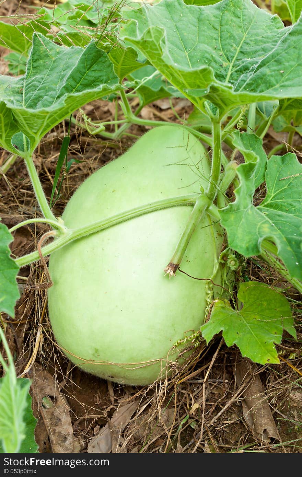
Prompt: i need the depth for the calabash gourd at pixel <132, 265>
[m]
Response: Approximately 0.692 metres.

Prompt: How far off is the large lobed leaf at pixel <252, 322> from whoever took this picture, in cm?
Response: Approximately 70.7 centimetres.

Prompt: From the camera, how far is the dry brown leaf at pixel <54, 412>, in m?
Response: Approximately 0.752 metres.

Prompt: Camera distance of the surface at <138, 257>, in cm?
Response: Approximately 69.4 centimetres.

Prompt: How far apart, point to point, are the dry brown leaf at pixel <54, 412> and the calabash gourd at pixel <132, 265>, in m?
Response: Approximately 0.203 metres.

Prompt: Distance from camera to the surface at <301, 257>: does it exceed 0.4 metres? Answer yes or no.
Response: Yes.

